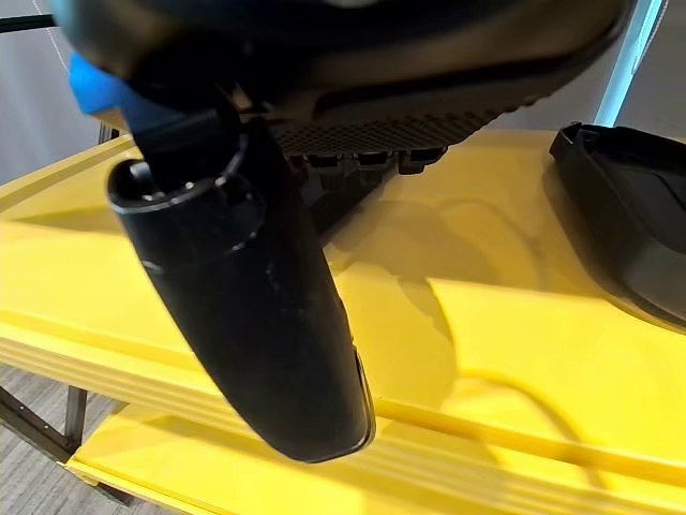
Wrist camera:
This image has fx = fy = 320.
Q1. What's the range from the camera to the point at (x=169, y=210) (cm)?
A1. 5.5 cm.

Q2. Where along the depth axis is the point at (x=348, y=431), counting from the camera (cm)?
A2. 9.0 cm.

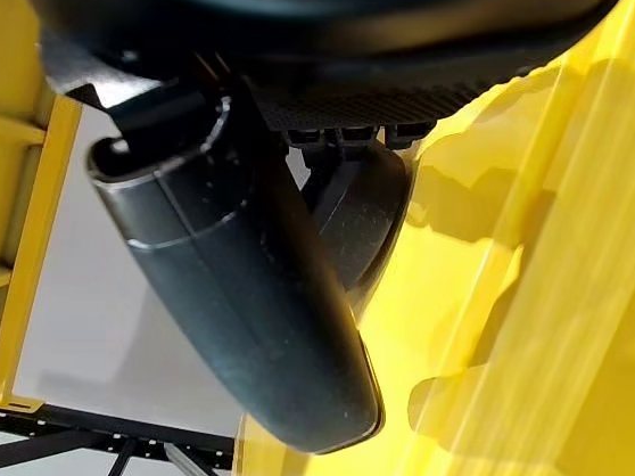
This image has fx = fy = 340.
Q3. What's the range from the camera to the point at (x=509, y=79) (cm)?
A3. 5.8 cm.

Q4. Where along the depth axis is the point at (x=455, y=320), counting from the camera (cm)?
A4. 11.6 cm.

